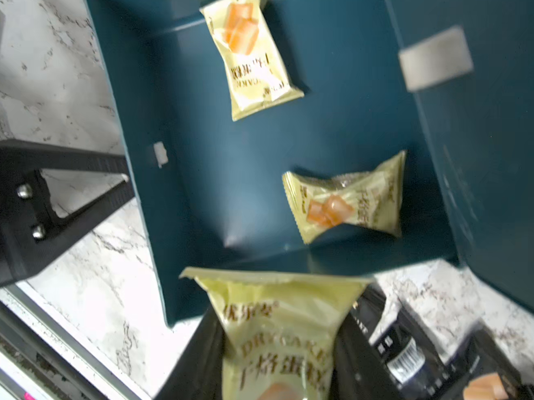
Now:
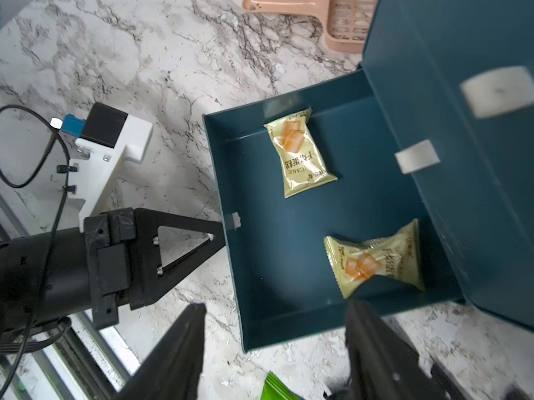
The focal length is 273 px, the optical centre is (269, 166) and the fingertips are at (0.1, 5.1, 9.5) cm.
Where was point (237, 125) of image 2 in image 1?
[159, 9]
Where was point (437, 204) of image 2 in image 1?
[449, 138]
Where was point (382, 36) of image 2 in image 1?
out of view
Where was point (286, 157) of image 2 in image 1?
[234, 62]
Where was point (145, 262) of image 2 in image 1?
[5, 225]
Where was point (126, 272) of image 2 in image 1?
out of view
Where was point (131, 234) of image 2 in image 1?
out of view
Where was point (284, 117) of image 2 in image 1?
out of view
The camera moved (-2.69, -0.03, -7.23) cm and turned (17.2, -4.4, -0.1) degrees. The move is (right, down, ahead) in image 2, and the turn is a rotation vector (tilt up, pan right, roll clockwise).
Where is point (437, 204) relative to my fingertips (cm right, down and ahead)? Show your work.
In image 1: (449, 138)
Lens distortion: small
With the camera's turn undone = (449, 138) rotated by (-17.2, 4.4, 0.1) degrees = (484, 222)
Parallax in x = 484 - 437 = 47 px
Pixels from centre = 484 - 269 = 215 px
Depth = (focal length * move right - pixels from centre * move ahead) / parallax = (273 * (-2.69) - 215 * (-7.23)) / 47 = (-734.37 - (-1554.45)) / 47 = 820.08 / 47 = 17.4 cm
Right of the camera = (x - centre x) * depth / focal length = (437 - 269) * 17.4 / 273 = 10.7 cm
Down from the camera = (y - centre y) * depth / focal length = (204 - 166) * 17.4 / 273 = 2.4 cm
From the fingertips = (right, down, depth) - fingertips = (10.7, 2.4, 17.4) - (0.1, 5.1, 9.5) = (10.6, -2.7, 7.9) cm
Is that point where the fingertips would close? no
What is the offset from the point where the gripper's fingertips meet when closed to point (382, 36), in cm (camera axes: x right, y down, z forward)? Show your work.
In image 1: out of view, so can't triangulate
Estimated depth ≈ 18.3 cm
Right of the camera ≈ 7.6 cm
Down from the camera ≈ -8.1 cm
From the fingertips = (right, down, depth) - fingertips = (7.6, -8.1, 18.3) - (0.1, 5.1, 9.5) = (7.5, -13.2, 8.8) cm
Is that point where the fingertips would close? no
